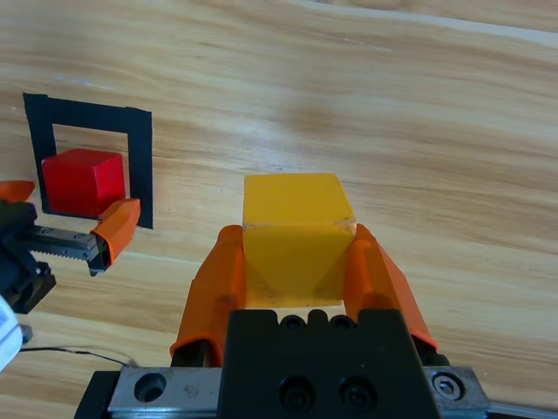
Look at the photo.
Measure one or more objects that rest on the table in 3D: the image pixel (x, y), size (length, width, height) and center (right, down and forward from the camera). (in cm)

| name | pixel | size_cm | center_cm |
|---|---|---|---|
| red block | [83, 182] | [4.2, 4.2, 4.1] | [-14.8, -2.4, 26.7] |

